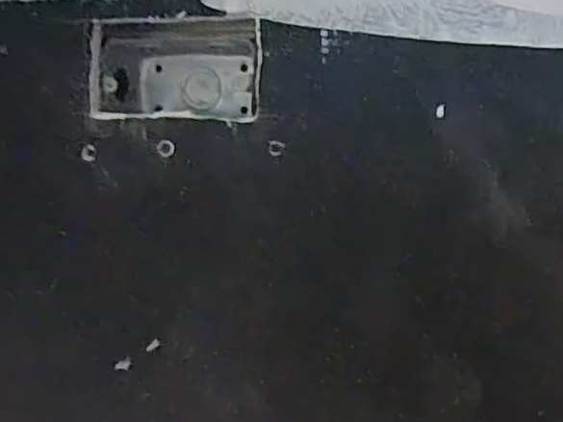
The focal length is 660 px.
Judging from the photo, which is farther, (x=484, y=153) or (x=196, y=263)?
(x=196, y=263)

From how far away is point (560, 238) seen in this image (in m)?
0.36

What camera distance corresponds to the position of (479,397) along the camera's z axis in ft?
1.26

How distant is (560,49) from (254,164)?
0.18m

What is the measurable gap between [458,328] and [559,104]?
0.458ft

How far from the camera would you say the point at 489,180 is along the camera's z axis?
36.2cm

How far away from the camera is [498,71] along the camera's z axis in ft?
1.16

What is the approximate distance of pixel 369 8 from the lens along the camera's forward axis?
363 mm

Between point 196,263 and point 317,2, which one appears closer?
point 317,2

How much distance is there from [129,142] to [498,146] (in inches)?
8.38

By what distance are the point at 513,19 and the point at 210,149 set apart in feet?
0.61

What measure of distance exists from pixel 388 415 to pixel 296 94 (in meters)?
0.20

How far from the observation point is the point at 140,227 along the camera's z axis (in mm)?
406

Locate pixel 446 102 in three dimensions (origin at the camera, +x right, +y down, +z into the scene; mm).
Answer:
(91, -60, 361)

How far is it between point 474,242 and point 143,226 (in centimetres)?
19.8

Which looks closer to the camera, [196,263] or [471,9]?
[471,9]

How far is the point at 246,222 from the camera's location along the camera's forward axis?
15.57 inches

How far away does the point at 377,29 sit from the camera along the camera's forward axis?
0.36 m

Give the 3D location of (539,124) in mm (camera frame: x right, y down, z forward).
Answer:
(141, -47, 352)

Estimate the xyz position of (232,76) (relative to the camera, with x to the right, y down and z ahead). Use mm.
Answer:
(-32, -88, 433)

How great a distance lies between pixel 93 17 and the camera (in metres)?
0.40
